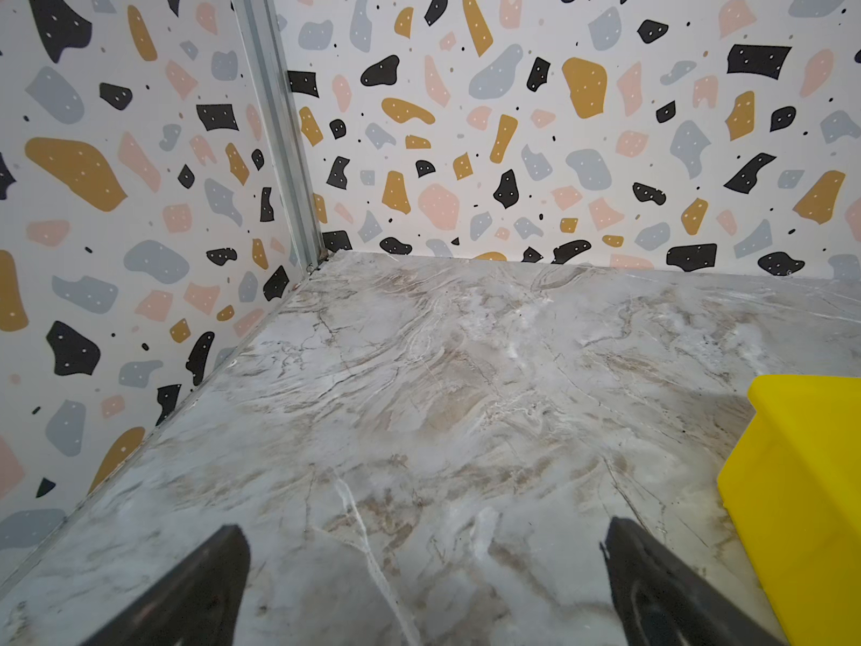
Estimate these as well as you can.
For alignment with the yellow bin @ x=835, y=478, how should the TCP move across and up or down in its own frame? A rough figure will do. right 7 in, down 1 in
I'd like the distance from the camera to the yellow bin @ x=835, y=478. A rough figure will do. 6 in
